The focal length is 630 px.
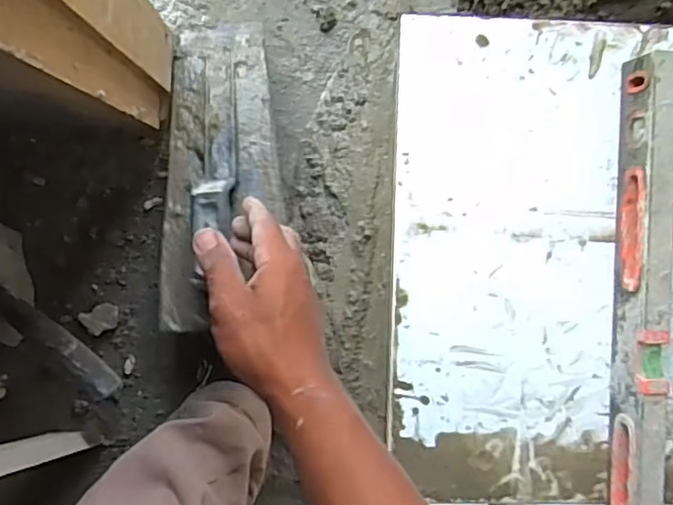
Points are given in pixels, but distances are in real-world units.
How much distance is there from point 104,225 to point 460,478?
45.2 cm

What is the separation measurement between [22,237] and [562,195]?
55.9 cm

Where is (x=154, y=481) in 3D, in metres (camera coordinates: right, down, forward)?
(-0.149, 0.184, 0.516)

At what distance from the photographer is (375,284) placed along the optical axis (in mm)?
646

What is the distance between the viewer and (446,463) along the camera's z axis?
2.166ft

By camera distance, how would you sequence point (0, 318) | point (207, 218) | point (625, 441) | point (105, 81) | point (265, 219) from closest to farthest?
1. point (105, 81)
2. point (265, 219)
3. point (207, 218)
4. point (0, 318)
5. point (625, 441)

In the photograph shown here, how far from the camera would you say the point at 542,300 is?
2.142ft

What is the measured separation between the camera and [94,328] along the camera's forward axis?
0.646 meters

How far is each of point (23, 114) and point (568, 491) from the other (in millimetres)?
691

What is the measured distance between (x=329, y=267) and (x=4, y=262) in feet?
1.034

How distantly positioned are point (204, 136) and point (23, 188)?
21.5cm

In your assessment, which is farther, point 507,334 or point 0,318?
point 507,334

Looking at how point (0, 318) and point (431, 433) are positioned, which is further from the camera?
point (431, 433)

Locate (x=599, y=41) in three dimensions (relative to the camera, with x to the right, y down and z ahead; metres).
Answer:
(0.265, -0.214, 0.626)

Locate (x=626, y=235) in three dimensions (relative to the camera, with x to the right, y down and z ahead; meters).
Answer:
(0.285, -0.019, 0.624)

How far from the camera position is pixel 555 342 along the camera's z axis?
0.658 metres

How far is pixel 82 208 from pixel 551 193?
19.14 inches

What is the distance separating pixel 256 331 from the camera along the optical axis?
0.392 meters

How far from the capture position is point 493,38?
0.620m

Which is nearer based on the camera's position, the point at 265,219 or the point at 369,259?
the point at 265,219

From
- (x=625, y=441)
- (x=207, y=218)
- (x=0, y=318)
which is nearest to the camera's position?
(x=207, y=218)

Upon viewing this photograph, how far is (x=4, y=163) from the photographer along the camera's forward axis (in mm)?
642

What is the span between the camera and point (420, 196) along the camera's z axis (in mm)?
633
